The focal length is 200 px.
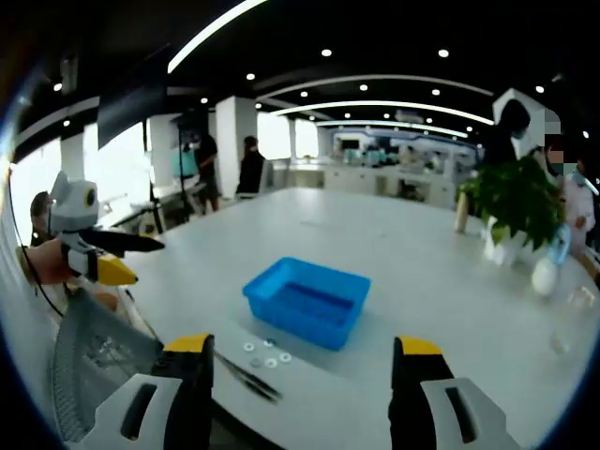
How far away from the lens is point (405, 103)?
305.0 cm

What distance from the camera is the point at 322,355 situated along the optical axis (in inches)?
8.52

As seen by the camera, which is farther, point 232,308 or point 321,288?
point 321,288

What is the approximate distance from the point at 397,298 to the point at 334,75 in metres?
3.66

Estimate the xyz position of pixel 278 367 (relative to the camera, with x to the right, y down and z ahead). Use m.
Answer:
(-0.028, 0.148, 0.199)

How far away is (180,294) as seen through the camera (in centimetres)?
29.0

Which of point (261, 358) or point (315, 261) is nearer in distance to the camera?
point (261, 358)

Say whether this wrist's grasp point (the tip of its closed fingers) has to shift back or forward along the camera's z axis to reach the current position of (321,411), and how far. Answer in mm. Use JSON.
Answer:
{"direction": "forward", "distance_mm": 23}

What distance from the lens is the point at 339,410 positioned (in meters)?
0.15

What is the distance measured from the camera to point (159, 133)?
2.50 metres

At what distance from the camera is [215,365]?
18.8cm

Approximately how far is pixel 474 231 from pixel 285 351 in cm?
91.1

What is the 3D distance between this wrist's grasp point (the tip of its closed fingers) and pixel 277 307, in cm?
11.2

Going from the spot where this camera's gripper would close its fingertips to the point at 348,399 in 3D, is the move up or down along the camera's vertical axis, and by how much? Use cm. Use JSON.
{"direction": "down", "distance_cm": 11.0}

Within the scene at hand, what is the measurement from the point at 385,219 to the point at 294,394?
24.94 inches

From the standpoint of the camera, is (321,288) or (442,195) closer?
(321,288)

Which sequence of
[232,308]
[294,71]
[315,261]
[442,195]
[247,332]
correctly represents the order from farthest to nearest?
1. [294,71]
2. [442,195]
3. [315,261]
4. [232,308]
5. [247,332]

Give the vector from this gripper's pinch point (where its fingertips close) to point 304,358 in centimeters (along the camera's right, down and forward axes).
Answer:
(-0.3, 8.2, 8.7)

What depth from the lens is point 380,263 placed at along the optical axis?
1.352ft

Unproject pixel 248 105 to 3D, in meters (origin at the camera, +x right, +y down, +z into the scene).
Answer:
(-0.991, -2.468, 2.942)

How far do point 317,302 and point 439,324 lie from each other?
0.683 feet

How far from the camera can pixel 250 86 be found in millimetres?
2879

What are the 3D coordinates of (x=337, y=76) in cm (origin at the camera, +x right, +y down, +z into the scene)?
(59.7, -281.2, 252.2)

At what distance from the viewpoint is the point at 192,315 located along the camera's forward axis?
25.4cm

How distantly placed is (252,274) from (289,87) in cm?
393.1

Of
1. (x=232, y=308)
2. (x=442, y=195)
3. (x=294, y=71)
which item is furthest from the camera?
(x=294, y=71)

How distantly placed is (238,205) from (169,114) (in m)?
3.59
